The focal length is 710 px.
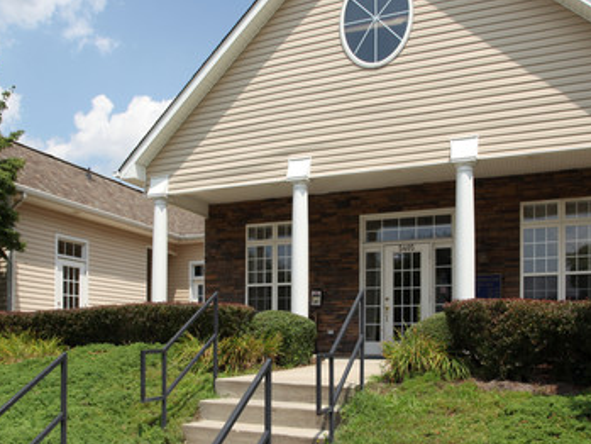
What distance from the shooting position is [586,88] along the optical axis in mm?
10065

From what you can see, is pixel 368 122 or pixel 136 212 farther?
pixel 136 212

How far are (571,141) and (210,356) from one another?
5.90m

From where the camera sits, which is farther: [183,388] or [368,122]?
[368,122]

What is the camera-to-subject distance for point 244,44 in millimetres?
12784

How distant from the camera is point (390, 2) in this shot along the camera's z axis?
11.7 meters

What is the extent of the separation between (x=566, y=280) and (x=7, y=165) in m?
10.9

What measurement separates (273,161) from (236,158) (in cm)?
78

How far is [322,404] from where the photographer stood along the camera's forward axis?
299 inches

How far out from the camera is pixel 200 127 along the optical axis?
13097mm

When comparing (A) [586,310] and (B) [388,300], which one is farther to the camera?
(B) [388,300]

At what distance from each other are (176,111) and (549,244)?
687 cm

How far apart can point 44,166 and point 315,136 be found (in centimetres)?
932

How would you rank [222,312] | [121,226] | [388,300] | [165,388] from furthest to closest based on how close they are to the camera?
[121,226]
[388,300]
[222,312]
[165,388]

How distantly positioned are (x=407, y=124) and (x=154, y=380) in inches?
216

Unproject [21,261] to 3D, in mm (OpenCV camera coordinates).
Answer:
(-6082, 869, 16023)

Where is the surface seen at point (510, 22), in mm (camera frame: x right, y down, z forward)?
(3283, -3037, 10687)

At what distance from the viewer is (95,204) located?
1815 centimetres

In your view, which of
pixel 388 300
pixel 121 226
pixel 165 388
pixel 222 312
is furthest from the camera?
pixel 121 226

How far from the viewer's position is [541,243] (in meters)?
11.7

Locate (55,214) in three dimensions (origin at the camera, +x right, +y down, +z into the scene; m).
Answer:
(-5.70, -0.19, 17.05)

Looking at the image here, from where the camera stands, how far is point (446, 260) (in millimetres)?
12524

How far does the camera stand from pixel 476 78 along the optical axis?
10.8 meters
